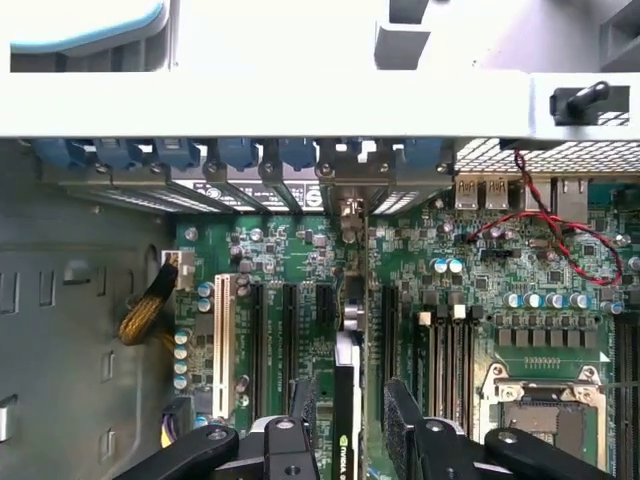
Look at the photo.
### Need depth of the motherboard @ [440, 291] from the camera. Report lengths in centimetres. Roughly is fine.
25 centimetres, roughly.

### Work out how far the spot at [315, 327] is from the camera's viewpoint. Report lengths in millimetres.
Around 249 millimetres.

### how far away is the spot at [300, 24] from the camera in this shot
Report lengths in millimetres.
Depth: 271 millimetres.

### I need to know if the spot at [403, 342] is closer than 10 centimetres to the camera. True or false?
False

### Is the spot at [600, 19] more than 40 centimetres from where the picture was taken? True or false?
False

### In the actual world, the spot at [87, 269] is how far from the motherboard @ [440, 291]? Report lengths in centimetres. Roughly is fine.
Somewhere around 19 centimetres.

